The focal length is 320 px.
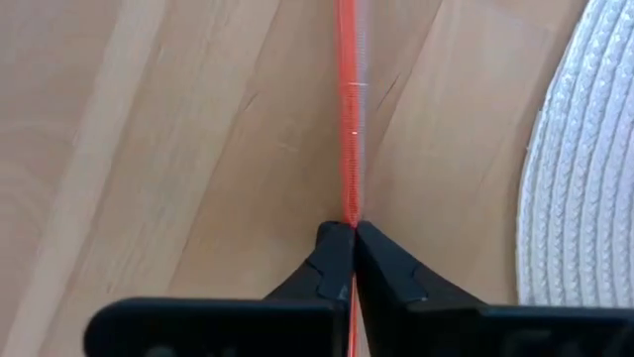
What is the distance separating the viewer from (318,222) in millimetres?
94

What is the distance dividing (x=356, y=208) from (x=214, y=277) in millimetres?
47

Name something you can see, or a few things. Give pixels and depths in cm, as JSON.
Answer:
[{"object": "thin red utensil", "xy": [348, 118], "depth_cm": 8.9}, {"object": "strip", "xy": [349, 202], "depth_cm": 9.3}]

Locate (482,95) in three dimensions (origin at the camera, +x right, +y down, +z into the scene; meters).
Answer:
(0.045, -0.024, 0.088)

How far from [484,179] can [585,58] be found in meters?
0.042

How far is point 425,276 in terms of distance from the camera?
0.067m

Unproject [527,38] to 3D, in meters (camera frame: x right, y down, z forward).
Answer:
(0.056, -0.039, 0.086)

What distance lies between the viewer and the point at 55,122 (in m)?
0.088

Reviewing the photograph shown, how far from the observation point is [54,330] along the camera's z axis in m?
0.097

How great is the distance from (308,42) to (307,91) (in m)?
0.013

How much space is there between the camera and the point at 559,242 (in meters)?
0.094

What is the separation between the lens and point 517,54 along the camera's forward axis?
0.283 ft

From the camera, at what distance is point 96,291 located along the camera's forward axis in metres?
0.095

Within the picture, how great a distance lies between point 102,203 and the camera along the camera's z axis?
0.301 feet

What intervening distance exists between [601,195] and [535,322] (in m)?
0.078
